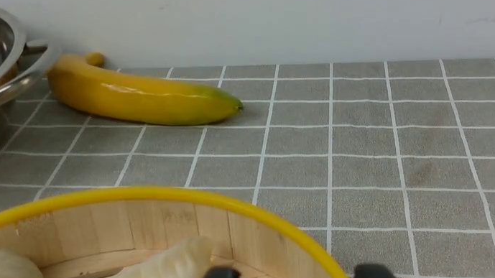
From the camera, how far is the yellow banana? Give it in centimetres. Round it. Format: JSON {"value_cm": 51}
